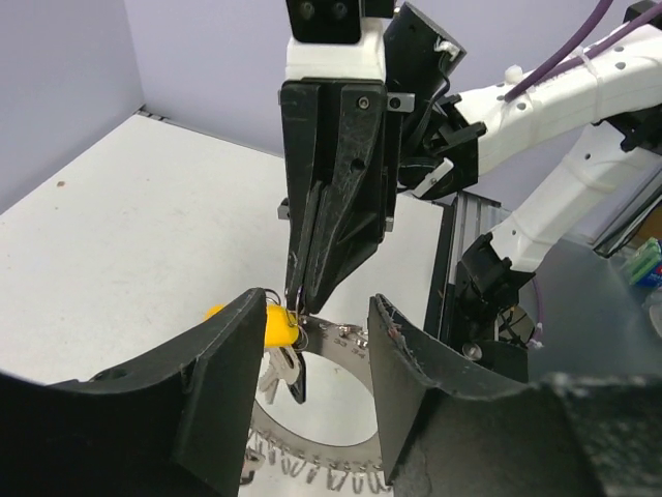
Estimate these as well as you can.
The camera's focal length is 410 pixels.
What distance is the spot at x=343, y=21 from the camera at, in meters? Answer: Relative to the camera, the spot at x=343, y=21 sits at a depth of 0.219 m.
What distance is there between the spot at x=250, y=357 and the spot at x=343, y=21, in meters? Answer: The actual distance between the spot at x=250, y=357 and the spot at x=343, y=21 is close to 0.186 m.
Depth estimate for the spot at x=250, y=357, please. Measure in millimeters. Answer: The distance from the camera to the spot at x=250, y=357 is 127 mm.
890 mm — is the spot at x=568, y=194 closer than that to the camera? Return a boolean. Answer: true
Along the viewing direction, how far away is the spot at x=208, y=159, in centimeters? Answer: The spot at x=208, y=159 has a depth from the camera of 82.4 cm.
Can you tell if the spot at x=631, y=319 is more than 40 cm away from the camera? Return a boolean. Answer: true
